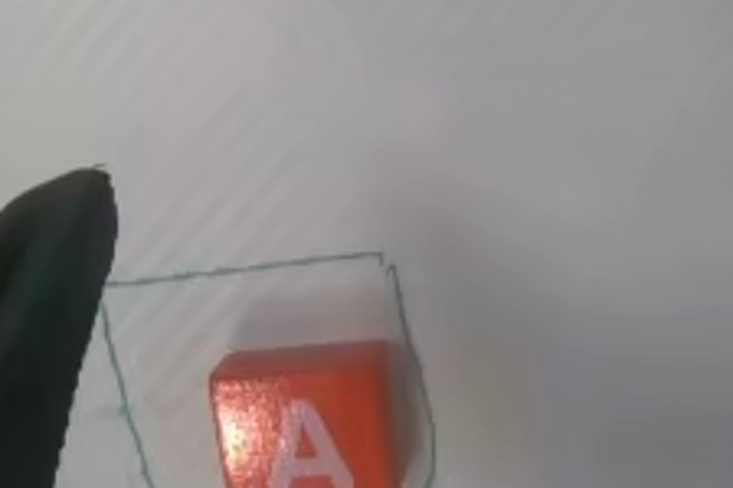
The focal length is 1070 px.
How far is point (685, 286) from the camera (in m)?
0.189
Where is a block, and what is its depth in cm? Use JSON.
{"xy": [299, 397], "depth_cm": 18.6}
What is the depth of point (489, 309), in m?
0.194
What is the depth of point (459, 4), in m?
0.182
